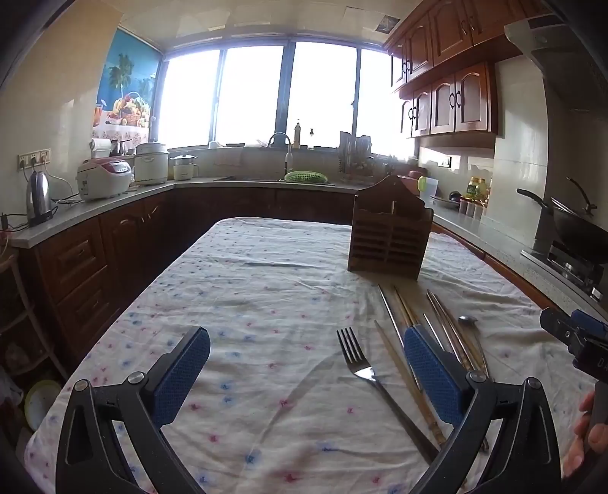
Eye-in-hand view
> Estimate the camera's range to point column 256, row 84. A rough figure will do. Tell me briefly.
Maybe 6 feet.
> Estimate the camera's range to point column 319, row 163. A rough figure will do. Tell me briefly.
Maybe 6 feet.
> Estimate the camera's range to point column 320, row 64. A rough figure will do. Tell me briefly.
Maybe 5 feet.
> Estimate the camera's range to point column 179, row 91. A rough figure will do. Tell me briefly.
Maybe 6 feet.
